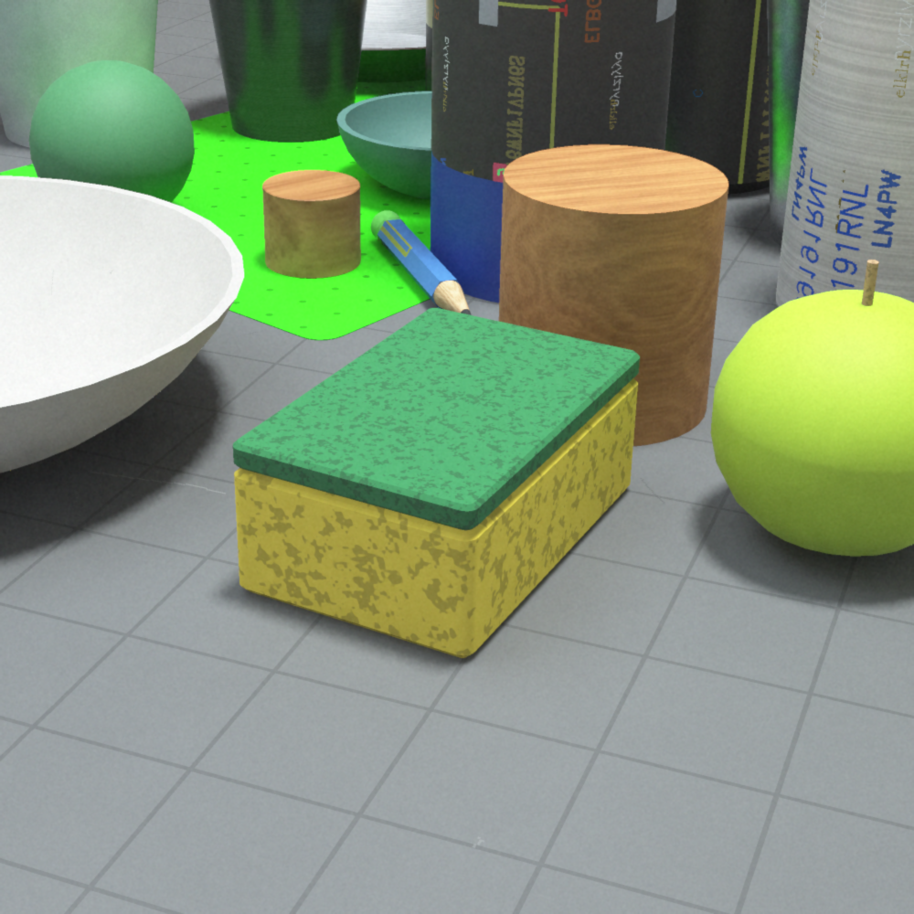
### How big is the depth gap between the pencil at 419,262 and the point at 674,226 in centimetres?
11.9 cm

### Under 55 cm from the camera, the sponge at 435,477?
Yes

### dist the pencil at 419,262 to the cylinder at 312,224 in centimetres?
3.7 cm

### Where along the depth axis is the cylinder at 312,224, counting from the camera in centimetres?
53.0 cm

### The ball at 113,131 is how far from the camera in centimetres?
54.5 cm

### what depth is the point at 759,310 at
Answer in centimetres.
52.2 cm

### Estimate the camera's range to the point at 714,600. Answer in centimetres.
36.8 cm

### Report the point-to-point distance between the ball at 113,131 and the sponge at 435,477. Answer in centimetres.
26.1 cm

